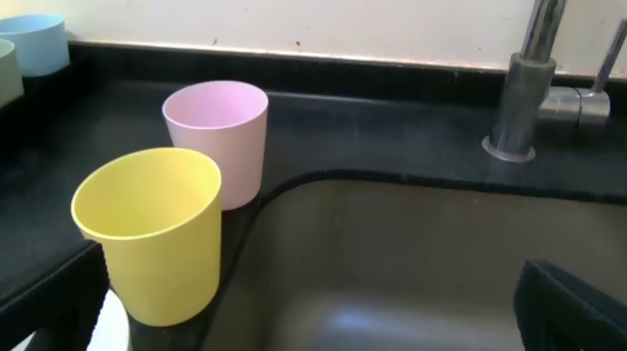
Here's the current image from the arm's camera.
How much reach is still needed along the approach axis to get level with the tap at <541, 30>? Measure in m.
To be level with the tap at <541, 30>, the gripper must still advance 0.279 m.
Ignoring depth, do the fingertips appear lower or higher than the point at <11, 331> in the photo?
The fingertips are higher in the photo.
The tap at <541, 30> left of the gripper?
No
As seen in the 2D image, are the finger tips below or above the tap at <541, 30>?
In the 2D image, the finger tips are below the tap at <541, 30>.
